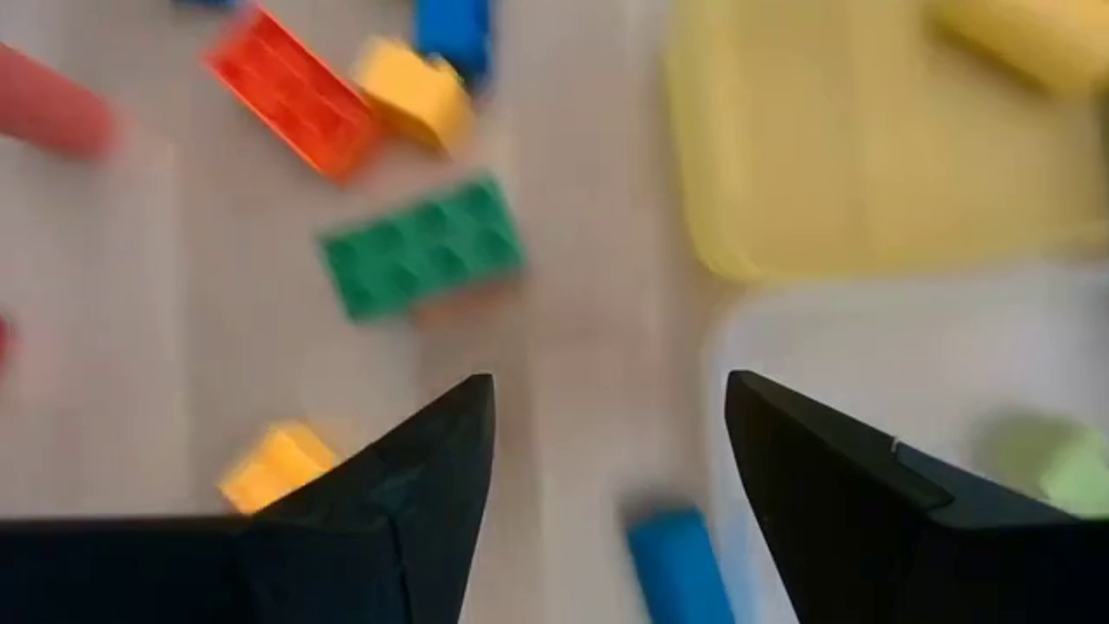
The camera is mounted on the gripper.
Side to side, the width of the green brick at 441,248 is about 0.03 m.
The distance between the lens and the green brick at 441,248 is 0.19 m.
Taking its longest dimension, the green brick at 441,248 measures about 0.06 m.
